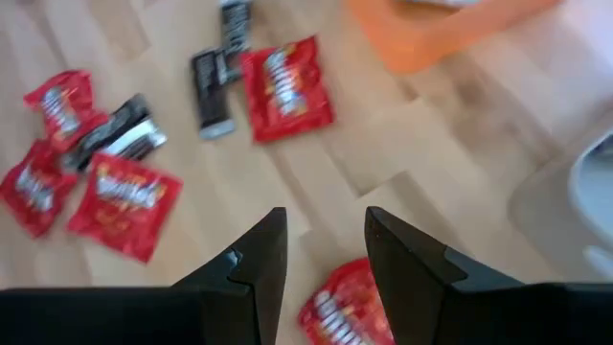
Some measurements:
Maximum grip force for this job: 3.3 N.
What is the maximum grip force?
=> The maximum grip force is 3.3 N.
Depth check: which is nearer the camera, the point at (37, 242) or the red sweet at (337, 307)?
=> The red sweet at (337, 307)
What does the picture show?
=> A black two-fingered gripper is above a wooden surface scattered with small red and black wrapped packets, with part of an orange object and a pale rounded container at the edges.
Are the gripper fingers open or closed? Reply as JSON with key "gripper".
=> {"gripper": "open"}
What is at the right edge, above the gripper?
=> A pale, rounded, cup-like container
